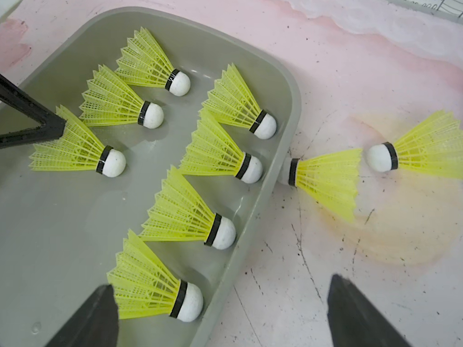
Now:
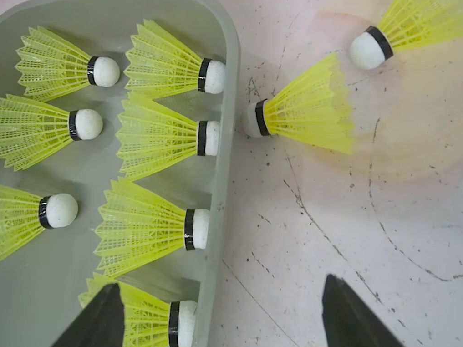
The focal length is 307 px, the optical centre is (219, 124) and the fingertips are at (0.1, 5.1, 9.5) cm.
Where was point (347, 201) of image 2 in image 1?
[334, 259]
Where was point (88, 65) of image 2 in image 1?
[171, 73]
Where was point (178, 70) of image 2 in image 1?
[243, 109]
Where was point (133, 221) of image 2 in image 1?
[180, 202]
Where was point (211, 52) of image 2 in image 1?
[266, 107]
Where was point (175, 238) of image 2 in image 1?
[202, 230]
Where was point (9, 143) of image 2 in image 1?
[94, 101]
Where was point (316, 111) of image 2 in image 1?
[340, 181]
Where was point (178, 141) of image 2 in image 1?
[228, 159]
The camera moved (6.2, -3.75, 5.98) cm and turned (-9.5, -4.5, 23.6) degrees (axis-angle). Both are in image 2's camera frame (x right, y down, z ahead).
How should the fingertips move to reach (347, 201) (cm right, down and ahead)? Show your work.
In image 1: (334, 259)
Lens distortion: small, but non-square pixels can throw off triangulation
Depth by eye ≈ 21.4 cm
Right of the camera ≈ 8.9 cm
Down from the camera ≈ 5.0 cm
From the fingertips = (right, down, depth) - fingertips = (8.9, 5.0, 21.4) - (0.1, 5.1, 9.5) = (8.8, -0.1, 11.9) cm
Is that point where the fingertips would close? no
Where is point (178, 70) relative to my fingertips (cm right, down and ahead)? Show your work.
In image 1: (243, 109)
Lens distortion: small
Without the rotation = (243, 109) rotated by (9.5, 4.5, -23.6) degrees = (249, 44)
Parallax in x = 249 - 178 = 71 px
Pixels from centre = 249 - 219 = 30 px
Depth = (focal length · move right - pixels from centre · move ahead) / parallax = (307 · 6.2 - 30 · 5.98) / 71 = (1903.4 - 179.4) / 71 = 1724 / 71 = 24.3 cm
Right of the camera ≈ -3.3 cm
Down from the camera ≈ -4.0 cm
From the fingertips = (right, down, depth) - fingertips = (-3.3, -4.0, 24.3) - (0.1, 5.1, 9.5) = (-3.4, -9.1, 14.8) cm
Is that point where the fingertips would close? no
